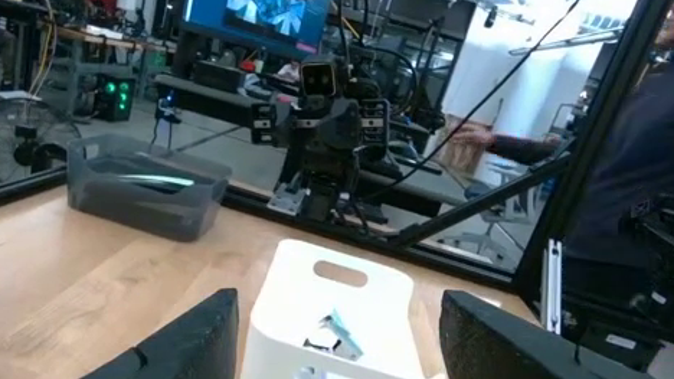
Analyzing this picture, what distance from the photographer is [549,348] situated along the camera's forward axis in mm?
76

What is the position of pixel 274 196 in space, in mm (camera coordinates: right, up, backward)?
(-113, -14, -824)

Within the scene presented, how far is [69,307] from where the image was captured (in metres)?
0.377

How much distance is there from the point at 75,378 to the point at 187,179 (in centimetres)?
40.2

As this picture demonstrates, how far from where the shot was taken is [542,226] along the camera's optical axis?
2.521ft

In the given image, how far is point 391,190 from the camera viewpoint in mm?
1081

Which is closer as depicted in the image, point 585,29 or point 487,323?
point 487,323

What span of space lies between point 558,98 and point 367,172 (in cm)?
431.1

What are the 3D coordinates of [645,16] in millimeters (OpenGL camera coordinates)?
(423, 236, -699)

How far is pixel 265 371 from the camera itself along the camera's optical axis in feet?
0.982

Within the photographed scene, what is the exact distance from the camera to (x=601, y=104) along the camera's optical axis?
0.724 meters

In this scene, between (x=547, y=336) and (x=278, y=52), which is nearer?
(x=547, y=336)

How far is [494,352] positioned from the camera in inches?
3.24

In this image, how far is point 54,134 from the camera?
2.344 m

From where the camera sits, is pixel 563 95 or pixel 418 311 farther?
pixel 563 95

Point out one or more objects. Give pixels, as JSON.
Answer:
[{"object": "white bin", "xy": [333, 378]}]

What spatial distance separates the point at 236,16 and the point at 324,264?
0.855 meters

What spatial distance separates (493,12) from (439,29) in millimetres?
501
